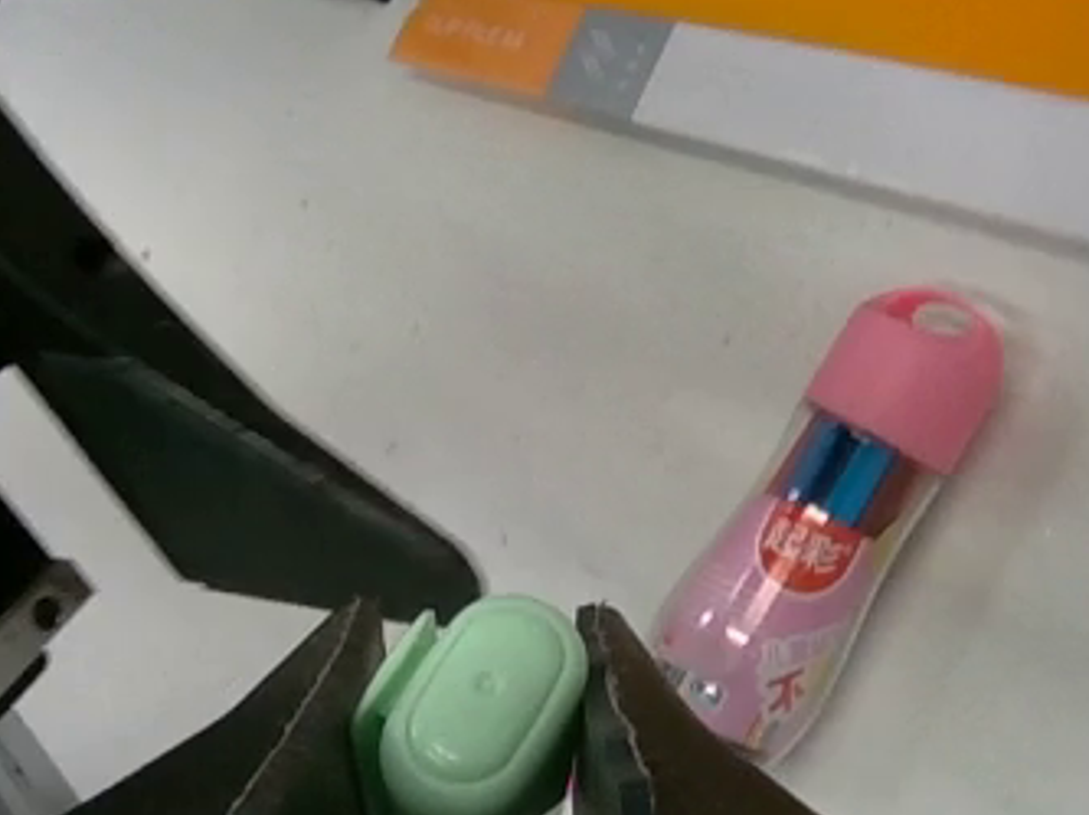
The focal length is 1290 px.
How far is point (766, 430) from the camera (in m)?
0.376
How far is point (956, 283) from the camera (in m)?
0.350
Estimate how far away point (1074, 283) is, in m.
0.330
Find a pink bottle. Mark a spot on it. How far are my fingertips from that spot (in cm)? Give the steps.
Where the fingertips would meet: at (479, 637), depth: about 14.9 cm
Pink bottle: at (753, 630), depth: about 32.0 cm
Ahead = object depth - fingertip depth = 32.0 - 14.9 = 17.1 cm
Right of the fingertips: about 6.1 cm
Down from the fingertips: about 1.7 cm
Distance = sqrt(ahead^2 + right^2 + down^2) = sqrt(17.1^2 + 6.1^2 + 1.7^2) = 18.2 cm
